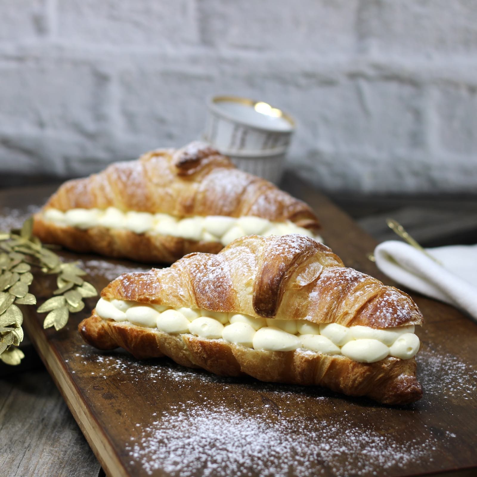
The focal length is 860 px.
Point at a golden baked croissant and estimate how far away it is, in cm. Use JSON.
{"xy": [266, 318], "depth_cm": 40.6}
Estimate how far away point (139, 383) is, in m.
0.405
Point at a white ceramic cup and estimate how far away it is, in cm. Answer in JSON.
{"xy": [250, 134], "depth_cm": 59.1}
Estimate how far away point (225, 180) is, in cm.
51.5
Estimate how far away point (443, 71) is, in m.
0.696
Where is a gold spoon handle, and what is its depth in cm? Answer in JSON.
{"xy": [406, 237], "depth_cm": 51.7}
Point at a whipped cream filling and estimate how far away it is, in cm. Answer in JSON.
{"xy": [270, 331], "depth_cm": 40.1}
